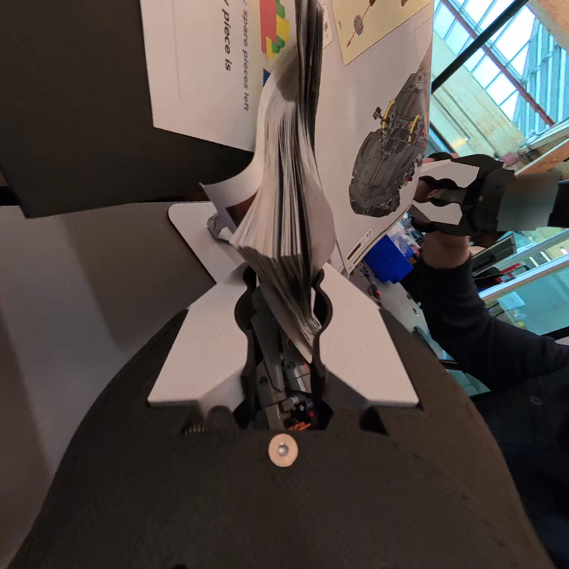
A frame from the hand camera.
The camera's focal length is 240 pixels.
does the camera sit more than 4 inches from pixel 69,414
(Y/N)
Y
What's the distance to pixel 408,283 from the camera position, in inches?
44.9 inches
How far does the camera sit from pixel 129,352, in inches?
7.9 inches
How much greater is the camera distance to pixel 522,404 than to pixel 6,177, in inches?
13.1 inches
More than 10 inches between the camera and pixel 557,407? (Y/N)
Y
